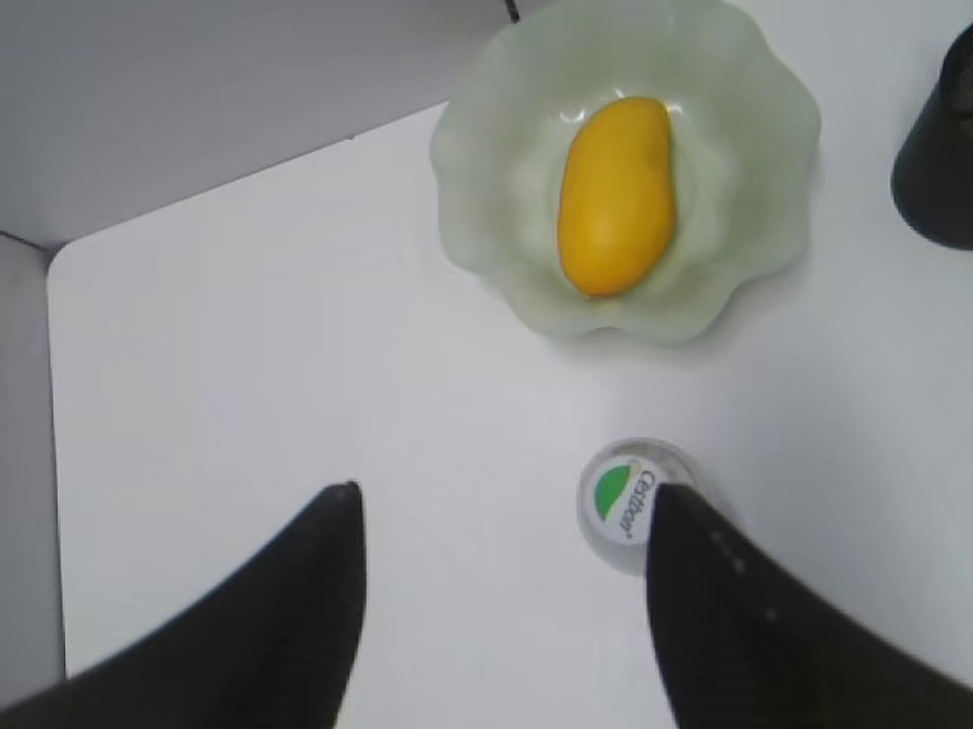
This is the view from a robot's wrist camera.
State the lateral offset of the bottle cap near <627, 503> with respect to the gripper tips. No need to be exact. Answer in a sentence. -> To line the gripper up with the bottle cap near <627, 503>, it needs to move 5 cm to the right.
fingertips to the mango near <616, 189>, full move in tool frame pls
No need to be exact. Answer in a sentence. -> The displacement from the fingertips to the mango near <616, 189> in the end-effector frame is 7 cm to the right, 0 cm up and 32 cm forward.
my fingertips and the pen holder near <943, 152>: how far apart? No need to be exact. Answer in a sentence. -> The pen holder near <943, 152> sits 34 cm from the gripper's fingertips.
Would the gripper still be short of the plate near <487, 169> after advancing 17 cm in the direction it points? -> Yes
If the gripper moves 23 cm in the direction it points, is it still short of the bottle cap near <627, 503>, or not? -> No
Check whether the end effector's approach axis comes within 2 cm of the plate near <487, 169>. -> Yes
